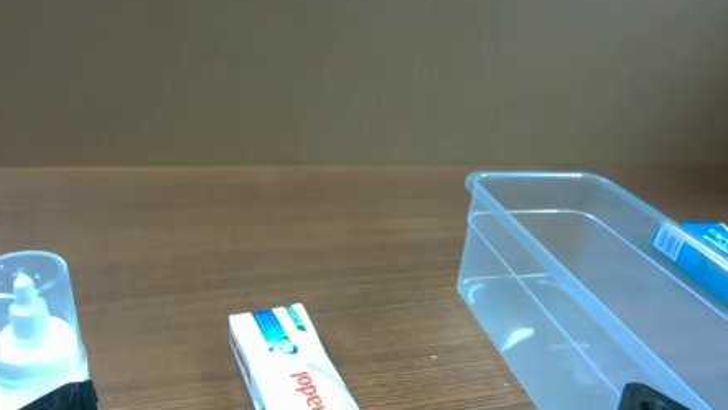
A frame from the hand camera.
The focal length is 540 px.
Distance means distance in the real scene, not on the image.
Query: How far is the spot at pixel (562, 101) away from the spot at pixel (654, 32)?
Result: Approximately 139 millimeters.
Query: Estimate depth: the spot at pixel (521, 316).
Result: Approximately 353 millimeters.
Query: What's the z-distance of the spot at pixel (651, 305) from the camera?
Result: Approximately 393 millimeters.
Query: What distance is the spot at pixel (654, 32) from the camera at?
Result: Approximately 675 millimeters.
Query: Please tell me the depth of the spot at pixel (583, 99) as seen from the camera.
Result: Approximately 698 millimeters.
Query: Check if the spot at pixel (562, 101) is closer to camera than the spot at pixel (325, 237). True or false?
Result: False.
